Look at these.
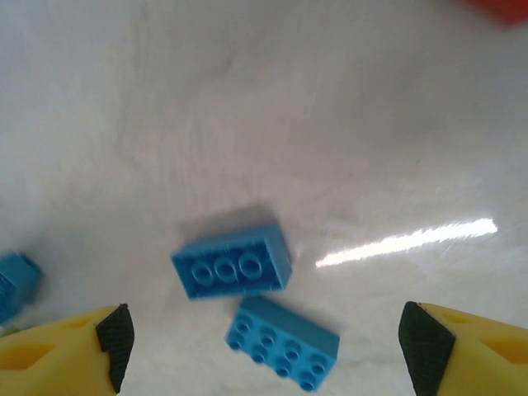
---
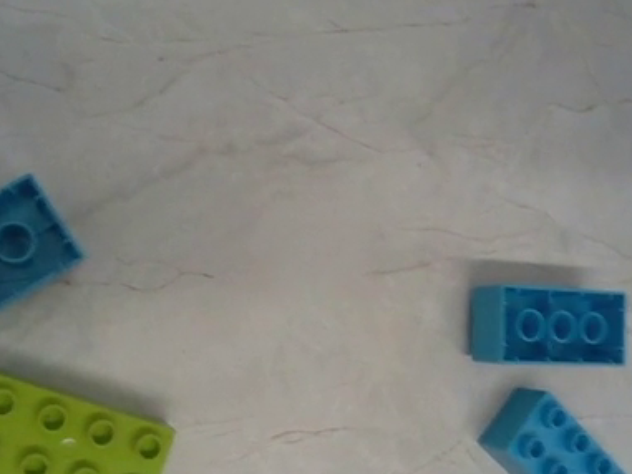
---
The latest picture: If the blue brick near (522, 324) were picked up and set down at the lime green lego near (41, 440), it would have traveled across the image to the left.
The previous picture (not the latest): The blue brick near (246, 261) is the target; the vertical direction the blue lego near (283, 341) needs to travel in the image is up.
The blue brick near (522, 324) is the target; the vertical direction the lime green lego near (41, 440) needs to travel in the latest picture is up.
